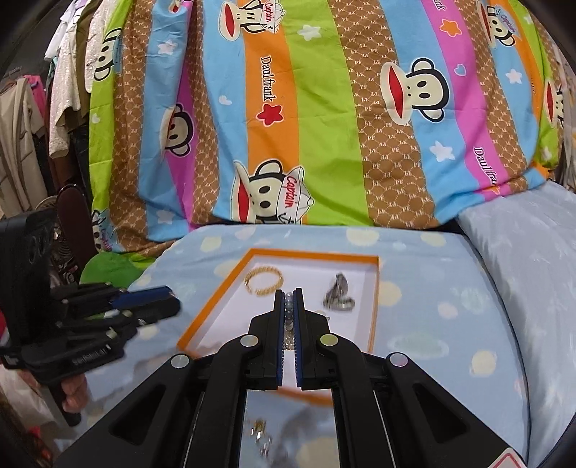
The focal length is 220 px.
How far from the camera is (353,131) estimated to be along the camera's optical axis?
0.461 meters

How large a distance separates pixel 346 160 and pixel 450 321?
1.275 ft

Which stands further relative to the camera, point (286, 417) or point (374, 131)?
point (374, 131)

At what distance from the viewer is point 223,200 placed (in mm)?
587

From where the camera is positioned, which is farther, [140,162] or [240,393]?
[140,162]

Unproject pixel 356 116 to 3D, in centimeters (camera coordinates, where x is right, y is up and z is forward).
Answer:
(15.9, 30.0, 45.3)

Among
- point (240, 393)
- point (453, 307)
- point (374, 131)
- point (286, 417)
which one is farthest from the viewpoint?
point (374, 131)

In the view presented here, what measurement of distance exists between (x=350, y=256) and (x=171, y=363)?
11.18 inches

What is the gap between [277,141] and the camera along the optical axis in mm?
513

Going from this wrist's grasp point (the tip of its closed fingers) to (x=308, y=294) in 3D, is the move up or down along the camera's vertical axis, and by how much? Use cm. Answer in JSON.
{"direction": "down", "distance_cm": 3.6}

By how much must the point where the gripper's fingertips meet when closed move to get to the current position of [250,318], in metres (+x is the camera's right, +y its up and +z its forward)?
(-0.054, -0.065, 0.153)

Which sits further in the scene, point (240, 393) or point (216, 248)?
point (216, 248)

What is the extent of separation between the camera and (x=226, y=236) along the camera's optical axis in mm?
478

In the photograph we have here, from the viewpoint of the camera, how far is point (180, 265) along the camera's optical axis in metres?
0.416

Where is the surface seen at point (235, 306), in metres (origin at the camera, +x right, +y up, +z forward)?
(-0.077, -0.092, 0.305)

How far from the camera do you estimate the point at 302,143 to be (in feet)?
1.647

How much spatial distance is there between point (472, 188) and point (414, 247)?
22.3 cm

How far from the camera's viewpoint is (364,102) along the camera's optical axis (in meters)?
0.446

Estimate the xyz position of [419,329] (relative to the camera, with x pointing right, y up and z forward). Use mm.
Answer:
(153, -102, 215)

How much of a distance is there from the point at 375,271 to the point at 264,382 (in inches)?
10.87

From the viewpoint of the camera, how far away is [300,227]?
0.444 meters

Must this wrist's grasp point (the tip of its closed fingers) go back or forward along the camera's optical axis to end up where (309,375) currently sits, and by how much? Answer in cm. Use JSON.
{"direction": "back", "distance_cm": 6.4}

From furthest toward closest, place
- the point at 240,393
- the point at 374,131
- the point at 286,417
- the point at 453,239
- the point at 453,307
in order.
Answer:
the point at 374,131 → the point at 453,239 → the point at 453,307 → the point at 286,417 → the point at 240,393

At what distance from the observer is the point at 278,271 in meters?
0.344

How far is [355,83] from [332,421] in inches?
25.53

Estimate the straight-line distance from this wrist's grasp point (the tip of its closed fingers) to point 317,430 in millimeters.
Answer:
138

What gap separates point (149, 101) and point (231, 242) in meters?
0.507
